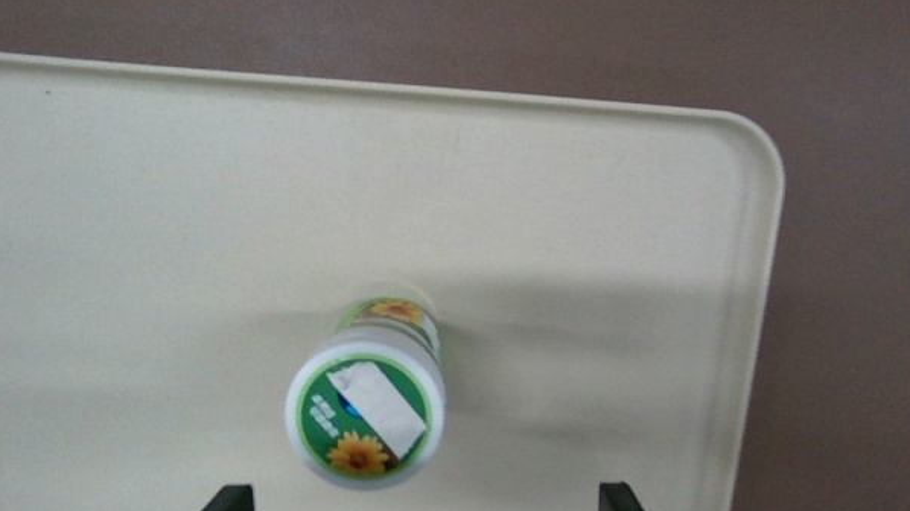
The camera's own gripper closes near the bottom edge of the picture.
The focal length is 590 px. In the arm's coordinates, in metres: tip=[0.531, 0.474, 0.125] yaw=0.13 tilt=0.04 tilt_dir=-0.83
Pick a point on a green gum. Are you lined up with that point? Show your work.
Green gum: at (365, 411)
Where the gripper would land: (435, 420)
Offset right in the image ≈ -0.024 m
Offset up in the image ≈ 0.005 m
Image right, in the arm's axes = (cos(yaw), sin(yaw)) = (cos(0.13), sin(0.13)) = (0.992, 0.130)
Image up, in the arm's axes = (-sin(yaw), cos(yaw)) = (-0.130, 0.992)
Move = offset right · image right + offset up · image up = -0.024 · (0.992, 0.130) + 0.005 · (-0.130, 0.992) = (-0.024, 0.002) m
Target = tip + move = (0.531, 0.474) + (-0.024, 0.002) = (0.507, 0.476) m
Length of the move = √((-0.024)² + 0.002²) = 0.024 m
Lined up (within 0.02 m)? 0.024 ≥ 0.02, so no
